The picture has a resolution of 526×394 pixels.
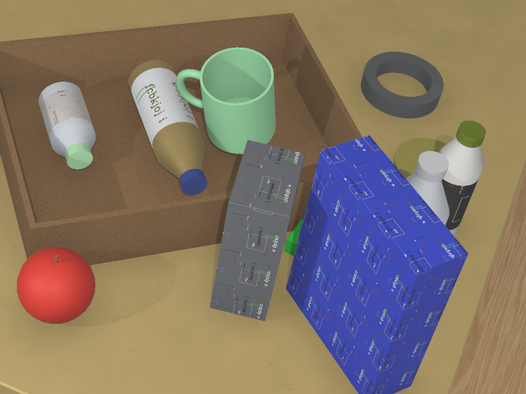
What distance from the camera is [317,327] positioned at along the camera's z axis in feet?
3.799

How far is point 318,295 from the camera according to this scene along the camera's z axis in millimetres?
1135

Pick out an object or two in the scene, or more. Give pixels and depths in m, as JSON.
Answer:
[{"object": "mug", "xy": [234, 86], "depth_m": 1.321}]

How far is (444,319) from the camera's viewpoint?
120.3 centimetres

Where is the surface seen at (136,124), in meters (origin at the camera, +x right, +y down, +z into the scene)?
(-0.156, -0.090, 1.341)

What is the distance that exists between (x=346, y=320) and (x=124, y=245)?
0.846 ft

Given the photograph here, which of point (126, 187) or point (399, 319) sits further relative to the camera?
point (126, 187)

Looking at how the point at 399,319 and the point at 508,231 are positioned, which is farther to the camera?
the point at 508,231

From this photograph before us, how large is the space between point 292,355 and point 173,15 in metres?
0.575

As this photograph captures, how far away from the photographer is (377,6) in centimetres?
158.9

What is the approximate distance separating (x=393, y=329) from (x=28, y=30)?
0.693 m

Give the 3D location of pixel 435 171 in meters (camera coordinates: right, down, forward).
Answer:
(0.167, -0.024, 1.053)

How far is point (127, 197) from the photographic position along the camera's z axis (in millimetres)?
1256

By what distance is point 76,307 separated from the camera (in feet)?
3.578

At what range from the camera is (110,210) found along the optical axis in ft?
4.062

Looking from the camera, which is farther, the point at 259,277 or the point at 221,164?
the point at 221,164

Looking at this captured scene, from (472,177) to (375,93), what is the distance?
251 millimetres

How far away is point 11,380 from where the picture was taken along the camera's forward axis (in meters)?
1.071
